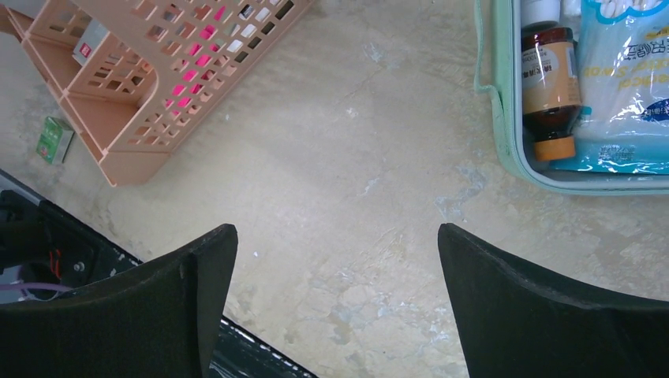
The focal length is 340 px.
In the pointing direction, the distance still to close between the jaws and the brown bottle is 5.5 inches.
The left/right gap between the gripper fingers and the brown bottle measures 6.3 inches to the right.
